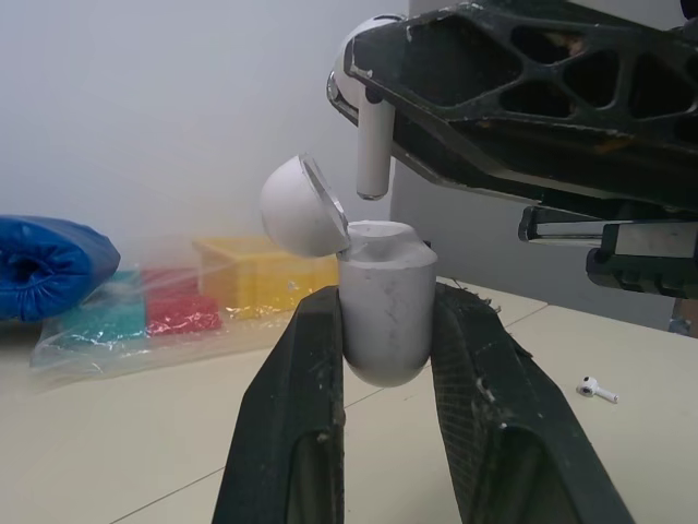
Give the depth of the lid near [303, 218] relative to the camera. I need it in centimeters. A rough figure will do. 8 centimetres
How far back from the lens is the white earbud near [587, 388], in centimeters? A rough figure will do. 36 centimetres
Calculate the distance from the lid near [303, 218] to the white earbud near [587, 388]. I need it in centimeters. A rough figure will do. 37 centimetres
